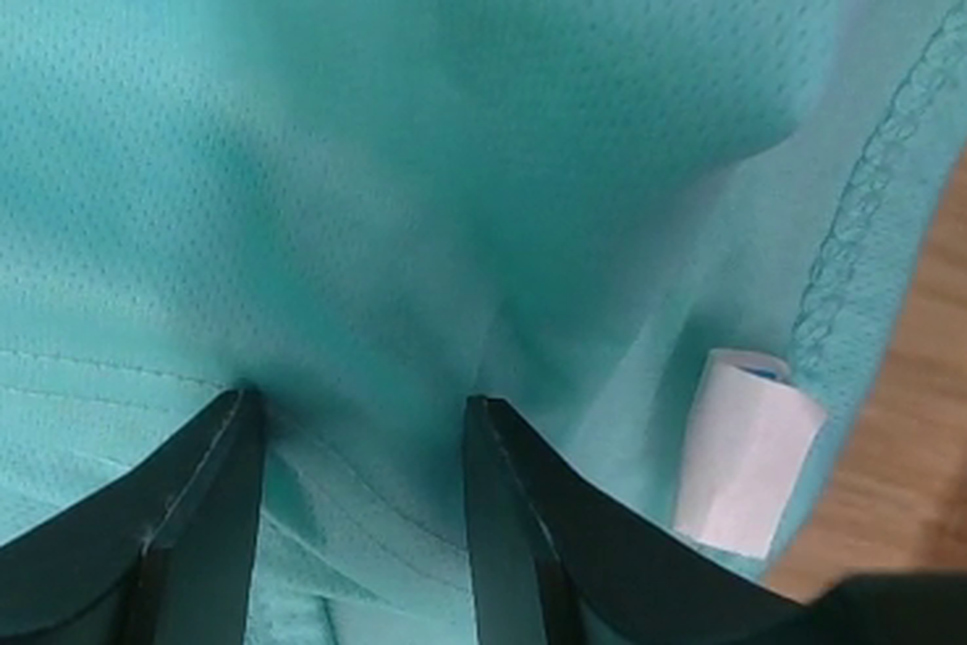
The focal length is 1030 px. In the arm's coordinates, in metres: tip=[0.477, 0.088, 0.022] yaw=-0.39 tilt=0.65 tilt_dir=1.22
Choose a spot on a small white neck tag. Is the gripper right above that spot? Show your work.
Small white neck tag: pixel (753, 426)
Going straight down, the gripper lands at: (357, 413)
Gap right in the picture ~ 0.055 m
Gap up in the picture ~ 0.002 m
Picture right, in the arm's axes = (cos(yaw), sin(yaw)) = (cos(-0.39), sin(-0.39)) = (0.925, -0.380)
Picture up, in the arm's axes = (-sin(yaw), cos(yaw)) = (0.380, 0.925)
Move = gap right * picture right + gap up * picture up = 0.055 * (0.925, -0.380) + 0.002 * (0.380, 0.925) = (0.052, -0.019) m
New position = tip + move = (0.477, 0.088) + (0.052, -0.019) = (0.529, 0.069) m
Distance to move = sqrt(0.052**2 + (-0.019)**2) = 0.055 m
Lined up (within 0.02 m)? 0.055 >= 0.02, so no
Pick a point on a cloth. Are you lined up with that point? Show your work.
Cloth: pixel (53, 51)
Going straight down, the gripper lands at: (357, 413)
Gap right in the picture ~ -0.042 m
Gap up in the picture ~ 0.051 m
Picture right, in the arm's axes = (cos(yaw), sin(yaw)) = (cos(-0.39), sin(-0.39)) = (0.925, -0.380)
Picture up, in the arm's axes = (-sin(yaw), cos(yaw)) = (0.380, 0.925)
Move = gap right * picture right + gap up * picture up = -0.042 * (0.925, -0.380) + 0.051 * (0.380, 0.925) = (-0.019, 0.063) m
New position = tip + move = (0.477, 0.088) + (-0.019, 0.063) = (0.458, 0.151) m
Distance to move = sqrt((-0.019)**2 + 0.063**2) = 0.066 m
Lined up (within 0.02 m)? 0.066 >= 0.02, so no
